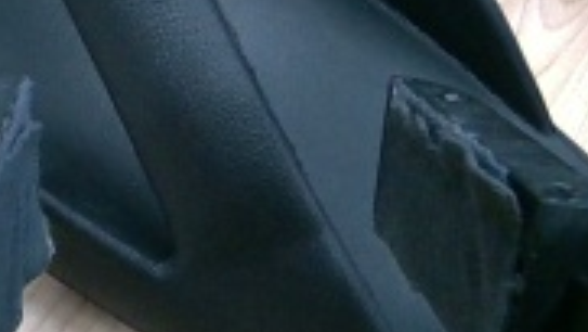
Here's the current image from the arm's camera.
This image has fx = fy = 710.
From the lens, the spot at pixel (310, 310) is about 0.129 meters away.
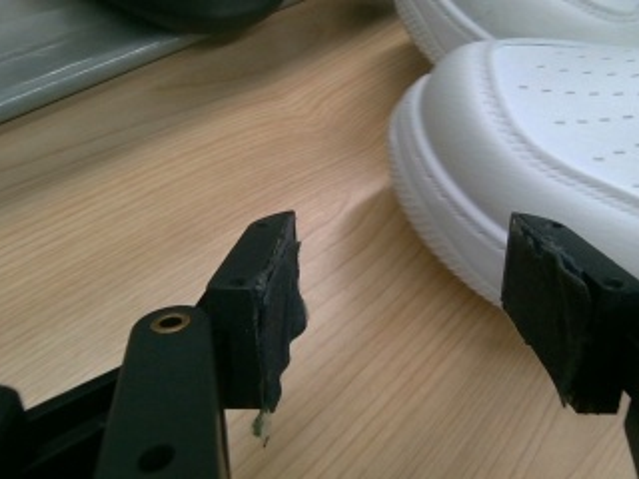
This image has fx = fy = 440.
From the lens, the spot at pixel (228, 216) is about 0.180 meters away.
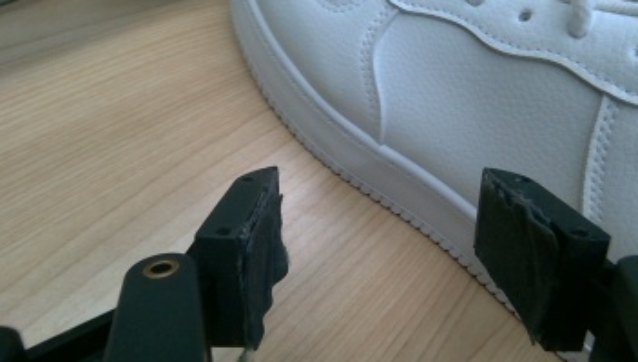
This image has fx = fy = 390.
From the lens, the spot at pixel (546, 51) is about 0.105 meters away.
